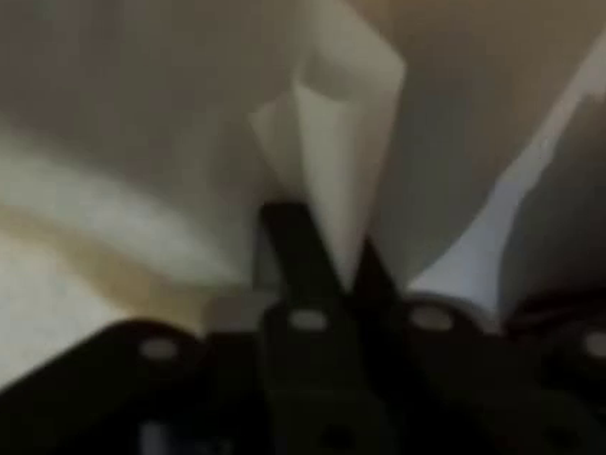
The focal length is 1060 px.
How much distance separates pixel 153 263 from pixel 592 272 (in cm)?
8.7

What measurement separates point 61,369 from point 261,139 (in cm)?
5.6

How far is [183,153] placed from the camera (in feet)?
0.512

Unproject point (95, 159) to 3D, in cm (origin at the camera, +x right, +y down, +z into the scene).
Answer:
(-3.0, -1.0, 15.2)

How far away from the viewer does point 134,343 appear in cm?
12.1

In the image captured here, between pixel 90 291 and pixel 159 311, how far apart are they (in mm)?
11

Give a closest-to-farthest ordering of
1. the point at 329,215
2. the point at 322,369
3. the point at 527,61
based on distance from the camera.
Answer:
the point at 322,369 < the point at 329,215 < the point at 527,61

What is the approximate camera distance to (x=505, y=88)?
0.183m

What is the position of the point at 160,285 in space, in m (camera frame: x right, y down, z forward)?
(-0.022, 0.009, 0.162)

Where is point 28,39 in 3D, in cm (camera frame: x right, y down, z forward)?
(-3.8, -2.6, 14.4)

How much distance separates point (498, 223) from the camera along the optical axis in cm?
19.4

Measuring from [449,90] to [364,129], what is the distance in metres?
0.033

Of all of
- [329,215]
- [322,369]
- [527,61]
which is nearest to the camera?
[322,369]

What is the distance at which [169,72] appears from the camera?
0.501ft

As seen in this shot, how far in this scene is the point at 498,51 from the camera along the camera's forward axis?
18.0 cm

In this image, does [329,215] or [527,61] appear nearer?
[329,215]

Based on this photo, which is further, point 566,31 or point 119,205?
point 566,31

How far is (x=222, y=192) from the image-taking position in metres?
0.159

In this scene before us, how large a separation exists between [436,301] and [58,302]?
5.7 centimetres

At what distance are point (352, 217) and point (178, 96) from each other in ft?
0.100

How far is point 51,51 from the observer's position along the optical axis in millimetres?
146

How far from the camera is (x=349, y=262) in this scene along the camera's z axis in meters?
0.153
